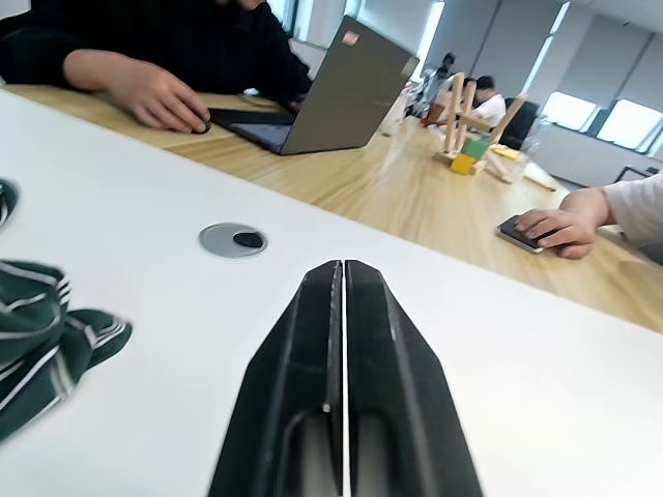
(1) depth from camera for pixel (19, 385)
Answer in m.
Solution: Approximately 0.142 m
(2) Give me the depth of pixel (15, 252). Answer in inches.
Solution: Approximately 8.3 in
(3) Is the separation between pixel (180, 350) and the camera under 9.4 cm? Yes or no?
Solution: No
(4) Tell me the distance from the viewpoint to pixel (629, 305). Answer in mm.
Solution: Approximately 416 mm
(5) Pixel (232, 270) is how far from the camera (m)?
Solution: Approximately 0.264 m
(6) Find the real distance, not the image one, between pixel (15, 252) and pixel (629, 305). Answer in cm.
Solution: Approximately 64.6 cm
